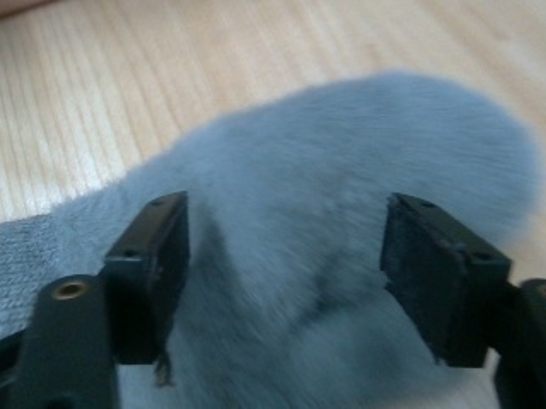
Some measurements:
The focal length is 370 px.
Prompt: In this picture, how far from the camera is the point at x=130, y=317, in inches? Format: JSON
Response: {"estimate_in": 2.7}

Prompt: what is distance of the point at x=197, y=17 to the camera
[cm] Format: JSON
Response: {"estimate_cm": 18.5}

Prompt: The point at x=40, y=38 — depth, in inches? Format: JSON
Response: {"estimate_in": 7.0}

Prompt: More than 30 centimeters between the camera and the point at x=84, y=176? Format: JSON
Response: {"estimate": false}

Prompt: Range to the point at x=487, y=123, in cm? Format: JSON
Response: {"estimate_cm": 15.6}

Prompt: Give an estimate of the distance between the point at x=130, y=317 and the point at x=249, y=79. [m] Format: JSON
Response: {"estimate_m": 0.129}

